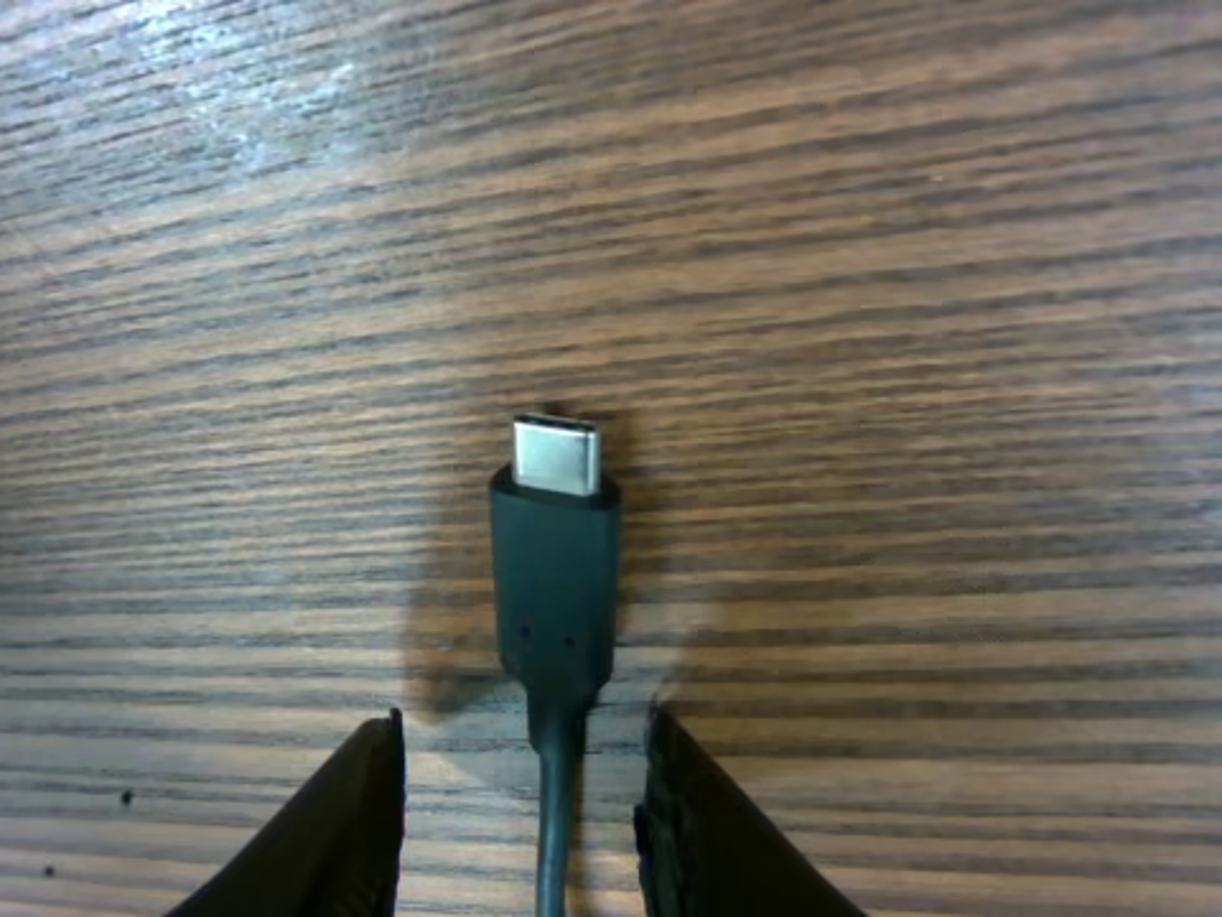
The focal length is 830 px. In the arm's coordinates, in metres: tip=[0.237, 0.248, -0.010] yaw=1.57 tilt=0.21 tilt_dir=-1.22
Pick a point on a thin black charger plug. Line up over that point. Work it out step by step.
Thin black charger plug: pixel (553, 497)
Going straight down, the gripper lands at: (526, 755)
Gap right in the picture ≈ 0.003 m
Gap up in the picture ≈ 0.035 m
Picture right, in the arm's axes = (cos(yaw), sin(yaw)) = (cos(1.57), sin(1.57)) = (0.001, 1.000)
Picture up, in the arm's axes = (-sin(yaw), cos(yaw)) = (-1.000, 0.001)
Move = gap right * picture right + gap up * picture up = 0.003 * (0.001, 1.000) + 0.035 * (-1.000, 0.001) = (-0.035, 0.003) m
Goal = tip + move = (0.237, 0.248) + (-0.035, 0.003) = (0.202, 0.251) m
Length of the move = sqrt((-0.035)^2 + 0.003^2) = 0.035 m
Lined up to begin with (within 0.02 m)? 0.035 >= 0.02, so no
